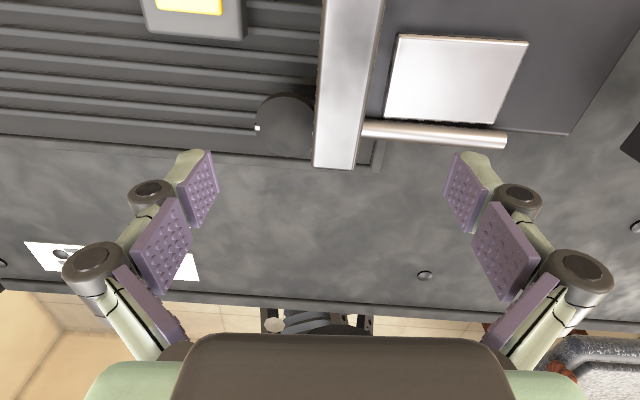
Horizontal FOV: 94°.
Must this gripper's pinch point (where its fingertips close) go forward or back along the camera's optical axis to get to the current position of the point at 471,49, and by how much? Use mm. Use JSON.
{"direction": "forward", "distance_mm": 65}

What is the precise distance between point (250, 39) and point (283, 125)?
0.08 metres

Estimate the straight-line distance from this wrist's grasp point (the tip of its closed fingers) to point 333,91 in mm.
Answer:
46

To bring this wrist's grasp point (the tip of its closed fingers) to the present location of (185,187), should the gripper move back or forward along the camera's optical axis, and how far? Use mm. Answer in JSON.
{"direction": "back", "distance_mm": 27}

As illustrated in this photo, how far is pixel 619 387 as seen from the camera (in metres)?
1.31

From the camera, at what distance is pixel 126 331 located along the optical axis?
7.4cm

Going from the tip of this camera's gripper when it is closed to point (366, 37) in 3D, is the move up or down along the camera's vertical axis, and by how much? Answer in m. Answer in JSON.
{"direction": "up", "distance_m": 0.062}

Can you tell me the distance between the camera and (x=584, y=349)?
47.66 inches

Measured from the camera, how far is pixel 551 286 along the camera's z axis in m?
0.08

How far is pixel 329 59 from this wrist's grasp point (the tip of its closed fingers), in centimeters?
5.5

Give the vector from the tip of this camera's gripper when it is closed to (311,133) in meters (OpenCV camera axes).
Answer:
(-0.011, -0.037, 0.090)

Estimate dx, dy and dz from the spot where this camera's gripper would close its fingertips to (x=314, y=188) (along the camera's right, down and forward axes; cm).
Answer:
(-1.1, 0.1, 19.4)

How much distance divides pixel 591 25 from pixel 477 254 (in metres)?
0.21

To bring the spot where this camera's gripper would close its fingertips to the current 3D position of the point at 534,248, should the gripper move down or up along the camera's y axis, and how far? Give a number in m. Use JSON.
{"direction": "down", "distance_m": 0.028}

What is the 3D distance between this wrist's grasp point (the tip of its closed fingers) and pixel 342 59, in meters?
0.06

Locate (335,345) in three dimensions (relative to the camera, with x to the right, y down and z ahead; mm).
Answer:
(2, 14, 30)

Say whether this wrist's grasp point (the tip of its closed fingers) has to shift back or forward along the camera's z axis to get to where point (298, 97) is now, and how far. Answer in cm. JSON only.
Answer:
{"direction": "forward", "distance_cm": 8.2}

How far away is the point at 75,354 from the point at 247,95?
102.60 inches

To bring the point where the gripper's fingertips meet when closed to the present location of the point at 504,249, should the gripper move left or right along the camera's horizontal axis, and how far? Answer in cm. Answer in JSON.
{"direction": "right", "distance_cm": 5.3}

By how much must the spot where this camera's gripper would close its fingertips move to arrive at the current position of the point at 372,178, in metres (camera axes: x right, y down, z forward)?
(0.051, -0.010, 0.184)
